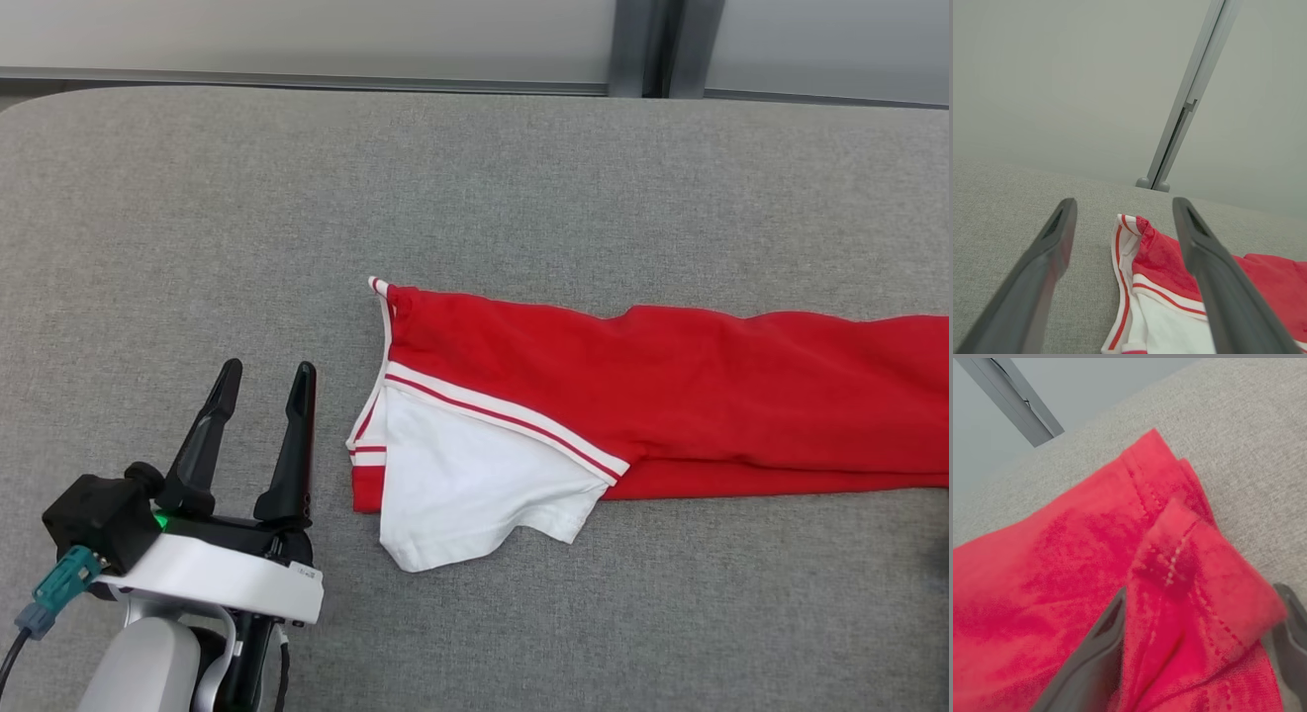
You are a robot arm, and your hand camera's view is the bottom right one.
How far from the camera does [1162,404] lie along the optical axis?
21.5 cm

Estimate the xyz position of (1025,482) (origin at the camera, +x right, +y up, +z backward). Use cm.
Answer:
(-6.8, 3.5, -23.6)

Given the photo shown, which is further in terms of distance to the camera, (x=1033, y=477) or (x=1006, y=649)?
(x=1033, y=477)

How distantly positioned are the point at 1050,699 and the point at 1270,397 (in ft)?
0.527

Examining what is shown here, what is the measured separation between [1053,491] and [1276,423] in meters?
0.128

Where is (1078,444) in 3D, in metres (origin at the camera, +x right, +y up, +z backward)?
(-0.034, 0.062, -0.237)

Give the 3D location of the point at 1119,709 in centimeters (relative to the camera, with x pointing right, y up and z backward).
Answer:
(-0.3, -4.5, -8.0)

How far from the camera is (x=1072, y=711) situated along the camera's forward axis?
6.8 cm

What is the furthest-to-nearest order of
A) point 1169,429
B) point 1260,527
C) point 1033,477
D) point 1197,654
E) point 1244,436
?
1. point 1033,477
2. point 1169,429
3. point 1244,436
4. point 1260,527
5. point 1197,654

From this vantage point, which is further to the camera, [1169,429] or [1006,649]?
[1169,429]

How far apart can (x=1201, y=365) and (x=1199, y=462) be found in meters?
0.126

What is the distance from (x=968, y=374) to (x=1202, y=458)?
51.9cm

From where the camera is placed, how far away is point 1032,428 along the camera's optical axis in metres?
0.602

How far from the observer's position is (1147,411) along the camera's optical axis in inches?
8.66

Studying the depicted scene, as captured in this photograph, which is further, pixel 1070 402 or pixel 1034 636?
pixel 1070 402

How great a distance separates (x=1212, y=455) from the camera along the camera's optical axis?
14.7 centimetres

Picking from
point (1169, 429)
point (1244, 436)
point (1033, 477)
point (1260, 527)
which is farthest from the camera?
point (1033, 477)

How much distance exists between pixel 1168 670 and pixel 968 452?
2.070ft

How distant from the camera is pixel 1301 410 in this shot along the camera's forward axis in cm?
13.7

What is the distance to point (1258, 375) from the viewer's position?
0.179 meters

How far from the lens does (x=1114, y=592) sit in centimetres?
10.6

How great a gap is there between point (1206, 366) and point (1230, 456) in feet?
0.401

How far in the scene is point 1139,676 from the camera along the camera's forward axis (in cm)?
8.2
